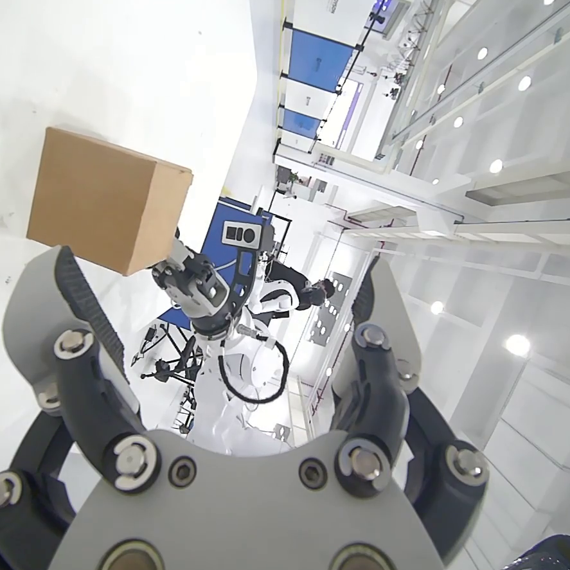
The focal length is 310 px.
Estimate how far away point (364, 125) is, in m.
6.805
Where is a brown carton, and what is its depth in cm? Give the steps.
Pixel: (110, 202)
Endpoints: (85, 259), (122, 148)
Size in pixels = √((122 − 85)² + (259 − 148)²) = 117 px
Real size ≈ 8.0 cm
Distance from the camera = focal length × real size ÷ size in pixels = 310 × 8.0 ÷ 117 = 21.2 cm
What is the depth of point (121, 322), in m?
0.466
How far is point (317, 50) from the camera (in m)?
4.038
